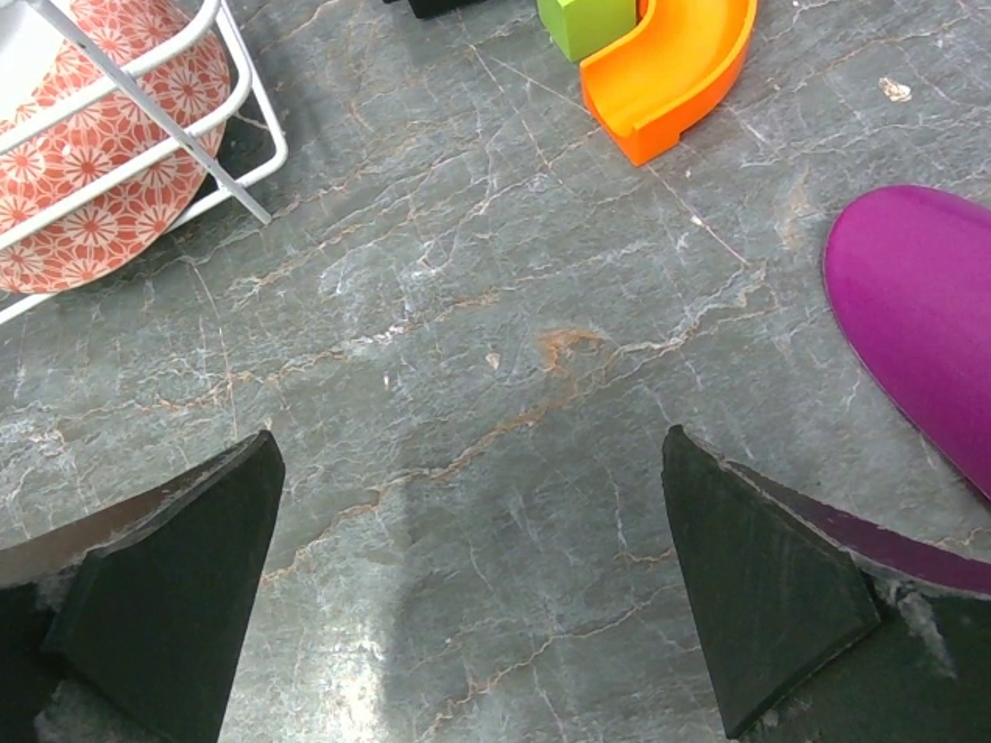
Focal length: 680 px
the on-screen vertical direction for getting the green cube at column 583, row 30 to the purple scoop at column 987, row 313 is down
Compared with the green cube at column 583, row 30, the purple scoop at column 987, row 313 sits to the right in the photo.
